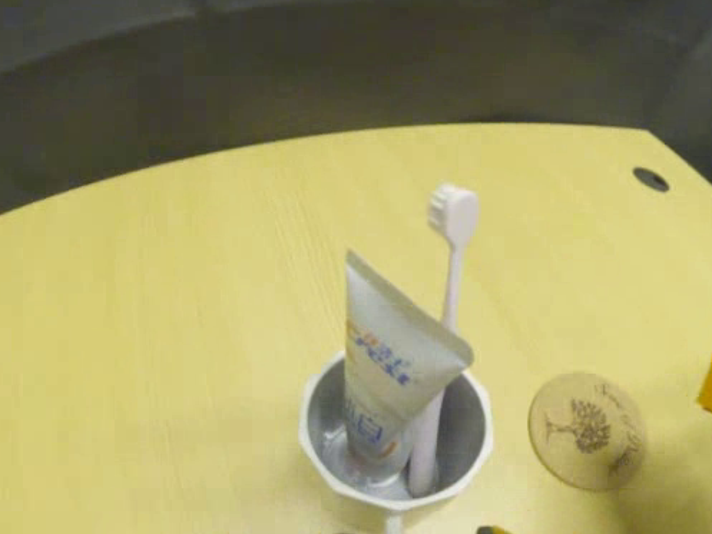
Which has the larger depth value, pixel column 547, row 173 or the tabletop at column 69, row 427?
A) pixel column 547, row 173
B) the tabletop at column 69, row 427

A

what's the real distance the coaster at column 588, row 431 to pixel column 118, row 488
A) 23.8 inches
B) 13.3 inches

B

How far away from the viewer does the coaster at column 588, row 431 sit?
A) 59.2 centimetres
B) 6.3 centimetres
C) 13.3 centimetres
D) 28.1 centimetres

D

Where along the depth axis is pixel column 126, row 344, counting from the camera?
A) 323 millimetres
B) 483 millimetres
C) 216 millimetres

A

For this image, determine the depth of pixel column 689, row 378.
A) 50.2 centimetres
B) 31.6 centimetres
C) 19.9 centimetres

B

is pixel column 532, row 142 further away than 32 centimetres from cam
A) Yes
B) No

A

